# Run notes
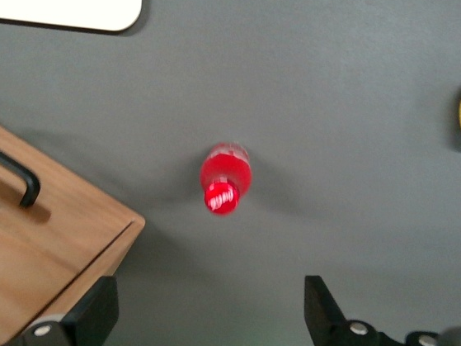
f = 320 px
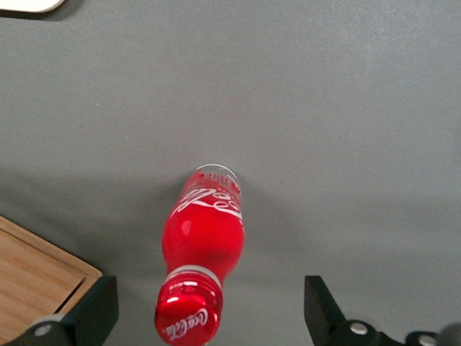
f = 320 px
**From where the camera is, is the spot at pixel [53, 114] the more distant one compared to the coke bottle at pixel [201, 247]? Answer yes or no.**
yes

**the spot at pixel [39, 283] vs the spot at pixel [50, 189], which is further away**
the spot at pixel [50, 189]

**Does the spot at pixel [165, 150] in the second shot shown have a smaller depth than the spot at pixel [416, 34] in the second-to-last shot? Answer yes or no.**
yes

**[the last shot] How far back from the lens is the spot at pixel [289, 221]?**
approximately 31.6 centimeters

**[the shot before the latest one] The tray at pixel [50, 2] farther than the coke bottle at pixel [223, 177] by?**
approximately 13.0 centimeters

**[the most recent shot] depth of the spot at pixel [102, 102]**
approximately 28.6 centimeters

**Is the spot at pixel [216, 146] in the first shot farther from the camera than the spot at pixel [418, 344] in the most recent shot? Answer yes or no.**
yes

